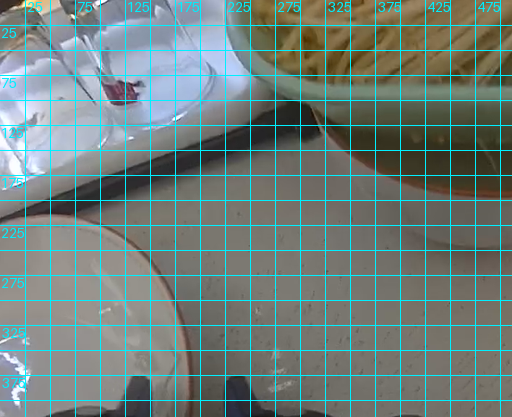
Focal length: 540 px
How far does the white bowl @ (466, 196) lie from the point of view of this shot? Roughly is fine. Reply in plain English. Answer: The white bowl @ (466, 196) is at a depth of 13 centimetres.
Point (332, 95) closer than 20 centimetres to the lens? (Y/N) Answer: Y
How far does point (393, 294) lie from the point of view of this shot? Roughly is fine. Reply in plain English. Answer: From where the picture was taken, point (393, 294) is about 19 centimetres away.
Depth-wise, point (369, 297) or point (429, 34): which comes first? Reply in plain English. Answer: Out of point (369, 297) and point (429, 34), closest to the camera is point (429, 34).
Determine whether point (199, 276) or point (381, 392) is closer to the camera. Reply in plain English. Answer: Of point (199, 276) and point (381, 392), the camera is closer to point (381, 392).
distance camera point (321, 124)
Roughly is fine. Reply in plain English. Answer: The depth at point (321, 124) is 16 centimetres.
